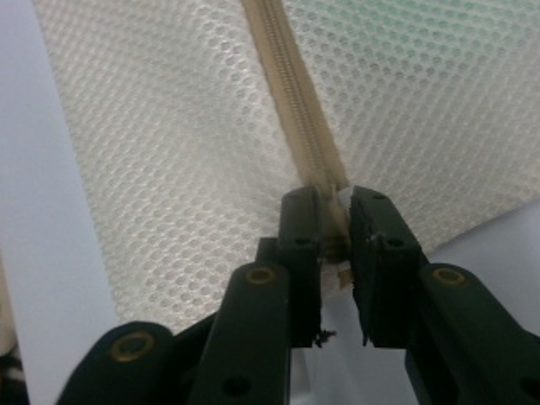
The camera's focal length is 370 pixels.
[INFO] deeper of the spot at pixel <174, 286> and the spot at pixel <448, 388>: the spot at pixel <174, 286>
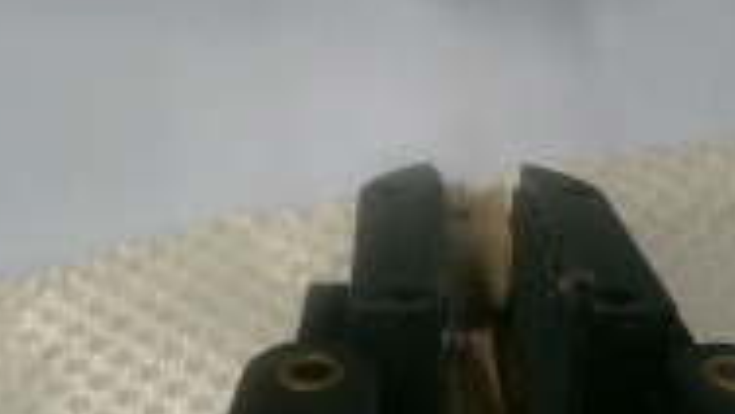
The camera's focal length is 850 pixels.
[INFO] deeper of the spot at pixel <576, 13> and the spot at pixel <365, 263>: the spot at pixel <576, 13>
